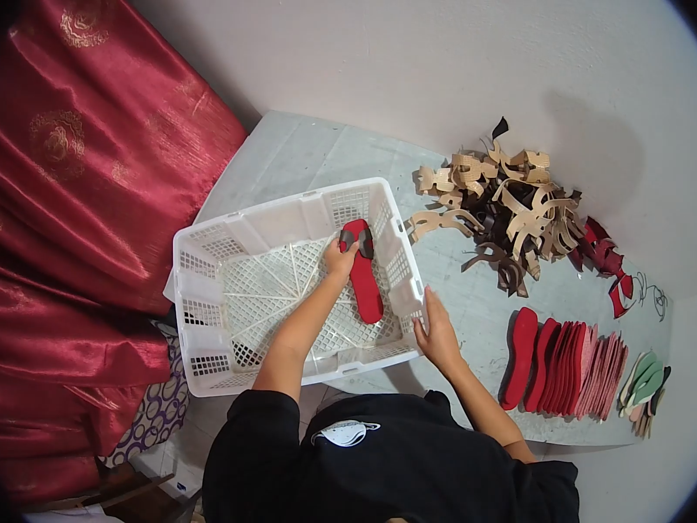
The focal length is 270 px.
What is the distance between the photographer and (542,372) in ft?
1.66

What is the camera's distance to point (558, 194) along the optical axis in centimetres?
57.0

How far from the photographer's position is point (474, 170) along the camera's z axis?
22.67 inches

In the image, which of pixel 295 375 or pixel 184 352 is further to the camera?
pixel 184 352

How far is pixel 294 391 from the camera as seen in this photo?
12.21 inches

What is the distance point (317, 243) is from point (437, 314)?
0.35m

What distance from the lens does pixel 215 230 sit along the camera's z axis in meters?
0.53

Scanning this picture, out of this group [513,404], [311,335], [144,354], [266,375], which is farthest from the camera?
[144,354]

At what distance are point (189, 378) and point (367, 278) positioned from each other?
432mm

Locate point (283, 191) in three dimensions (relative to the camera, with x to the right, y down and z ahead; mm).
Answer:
(-176, -189, 697)

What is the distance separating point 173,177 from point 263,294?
0.44m

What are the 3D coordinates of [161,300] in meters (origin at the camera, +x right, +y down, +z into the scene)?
(-0.562, 0.118, 0.659)

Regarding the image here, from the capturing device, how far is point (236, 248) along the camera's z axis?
622mm

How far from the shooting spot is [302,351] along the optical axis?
38.9 centimetres

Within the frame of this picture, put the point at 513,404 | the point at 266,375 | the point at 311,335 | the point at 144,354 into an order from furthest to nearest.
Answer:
the point at 144,354 → the point at 513,404 → the point at 311,335 → the point at 266,375

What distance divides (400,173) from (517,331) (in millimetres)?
515

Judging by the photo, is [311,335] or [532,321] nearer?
[311,335]

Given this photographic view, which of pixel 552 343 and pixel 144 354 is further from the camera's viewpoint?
pixel 144 354

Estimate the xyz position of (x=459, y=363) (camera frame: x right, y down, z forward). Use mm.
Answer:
(178, 163, 381)

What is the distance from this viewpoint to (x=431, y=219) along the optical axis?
0.64 metres

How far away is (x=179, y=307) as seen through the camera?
459 millimetres

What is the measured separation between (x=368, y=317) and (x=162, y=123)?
75.8cm

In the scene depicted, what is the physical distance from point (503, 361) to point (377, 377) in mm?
323
